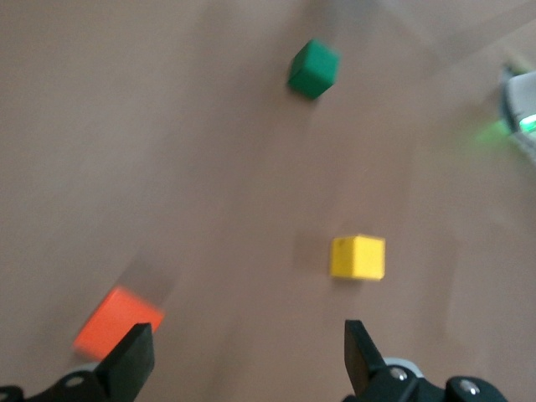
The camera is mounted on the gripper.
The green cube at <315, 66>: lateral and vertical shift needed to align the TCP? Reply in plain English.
In the wrist camera view, aligning the jaws with the green cube at <315, 66> takes a move of 6.9 cm to the right and 22.2 cm up.
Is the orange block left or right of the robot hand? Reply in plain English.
The orange block lies to the gripper's left.
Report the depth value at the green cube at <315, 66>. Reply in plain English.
The distance from the camera to the green cube at <315, 66> is 43.1 cm.
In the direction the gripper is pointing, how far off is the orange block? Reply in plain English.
Along the gripper's pointing direction, the orange block lies ahead of the fingertips by 11.0 cm.
